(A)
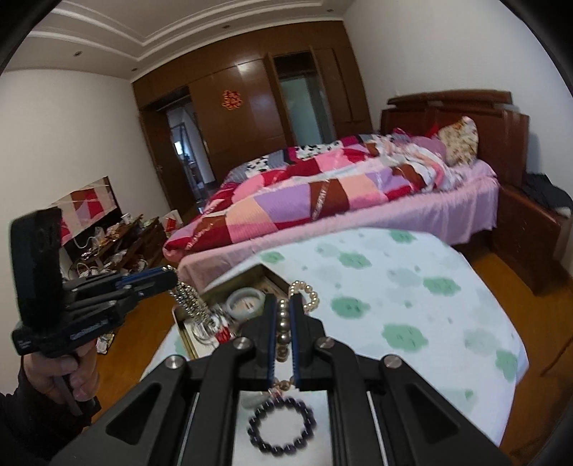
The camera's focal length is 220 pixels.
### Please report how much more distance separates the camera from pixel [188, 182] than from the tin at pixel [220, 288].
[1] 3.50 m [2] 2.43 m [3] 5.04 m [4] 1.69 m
1

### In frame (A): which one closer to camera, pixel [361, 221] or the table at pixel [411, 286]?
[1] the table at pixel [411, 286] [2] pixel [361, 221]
1

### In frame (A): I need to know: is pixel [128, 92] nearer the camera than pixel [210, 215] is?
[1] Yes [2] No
2

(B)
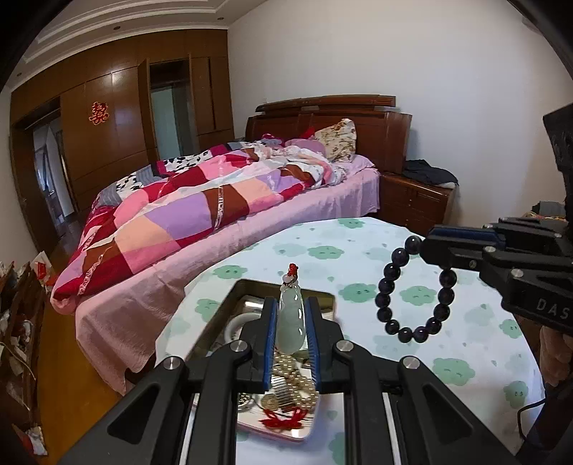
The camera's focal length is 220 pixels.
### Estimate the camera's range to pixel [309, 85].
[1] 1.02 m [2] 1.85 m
2

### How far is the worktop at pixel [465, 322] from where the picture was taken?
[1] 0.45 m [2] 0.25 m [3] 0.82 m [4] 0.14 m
2

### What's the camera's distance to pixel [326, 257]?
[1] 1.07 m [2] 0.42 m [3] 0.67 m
2

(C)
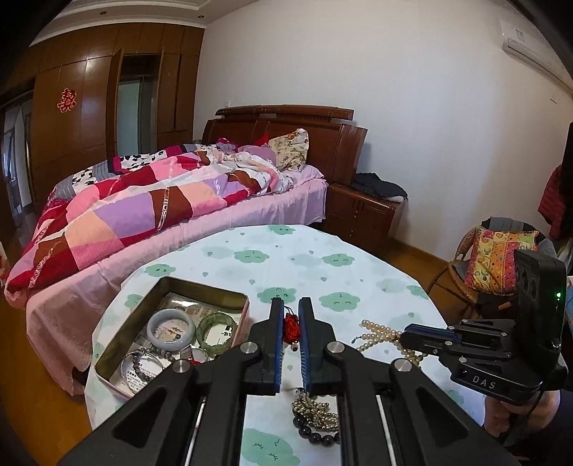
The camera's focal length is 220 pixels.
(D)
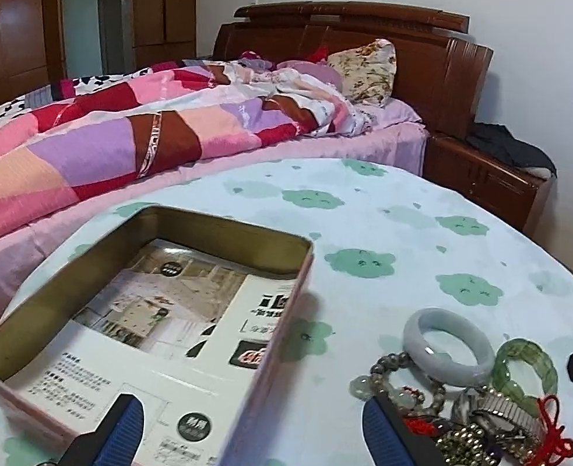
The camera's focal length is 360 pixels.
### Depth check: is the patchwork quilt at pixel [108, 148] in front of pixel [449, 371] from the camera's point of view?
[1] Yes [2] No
2

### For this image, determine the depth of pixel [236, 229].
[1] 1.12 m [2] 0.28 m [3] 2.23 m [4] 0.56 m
2

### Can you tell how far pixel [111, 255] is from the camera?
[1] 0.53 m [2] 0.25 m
2

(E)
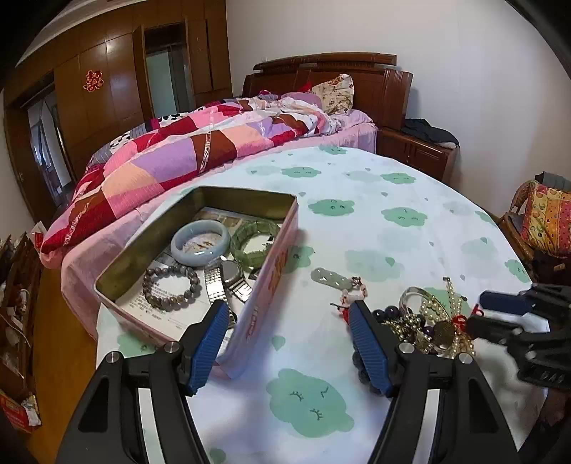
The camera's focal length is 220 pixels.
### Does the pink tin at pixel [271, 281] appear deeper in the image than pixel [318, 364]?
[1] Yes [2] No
1

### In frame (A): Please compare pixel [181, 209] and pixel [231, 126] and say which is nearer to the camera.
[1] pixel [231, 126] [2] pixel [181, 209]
1

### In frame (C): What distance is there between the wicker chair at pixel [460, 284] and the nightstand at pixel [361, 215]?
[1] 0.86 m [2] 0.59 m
1

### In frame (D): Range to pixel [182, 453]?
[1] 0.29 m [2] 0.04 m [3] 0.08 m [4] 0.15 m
4

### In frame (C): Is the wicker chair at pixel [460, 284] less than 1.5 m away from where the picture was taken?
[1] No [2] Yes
2

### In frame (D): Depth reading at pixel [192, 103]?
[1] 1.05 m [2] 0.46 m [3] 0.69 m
1

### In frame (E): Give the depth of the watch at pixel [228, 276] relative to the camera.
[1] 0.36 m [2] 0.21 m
2

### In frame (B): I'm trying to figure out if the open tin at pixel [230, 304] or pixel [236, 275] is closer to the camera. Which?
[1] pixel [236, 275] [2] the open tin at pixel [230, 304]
2

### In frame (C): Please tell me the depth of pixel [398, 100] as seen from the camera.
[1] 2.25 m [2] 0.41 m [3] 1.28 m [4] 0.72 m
3

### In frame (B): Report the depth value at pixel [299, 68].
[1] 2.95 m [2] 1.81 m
2

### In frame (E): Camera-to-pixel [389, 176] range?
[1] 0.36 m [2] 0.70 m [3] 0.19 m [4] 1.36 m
1

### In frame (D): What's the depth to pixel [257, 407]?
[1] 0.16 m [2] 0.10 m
1

